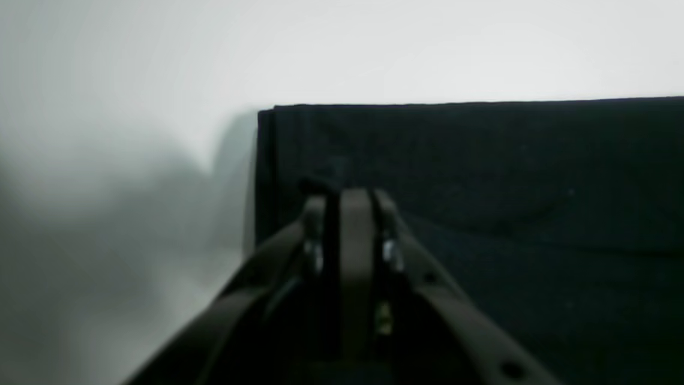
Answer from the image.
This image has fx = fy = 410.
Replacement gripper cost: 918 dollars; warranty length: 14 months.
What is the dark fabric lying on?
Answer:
A pale surface
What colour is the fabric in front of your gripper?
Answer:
The fabric is black or very dark.
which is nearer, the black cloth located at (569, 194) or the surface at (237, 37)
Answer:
The black cloth located at (569, 194)
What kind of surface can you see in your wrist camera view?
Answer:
A plain, pale surface
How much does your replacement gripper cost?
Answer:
918 dollars
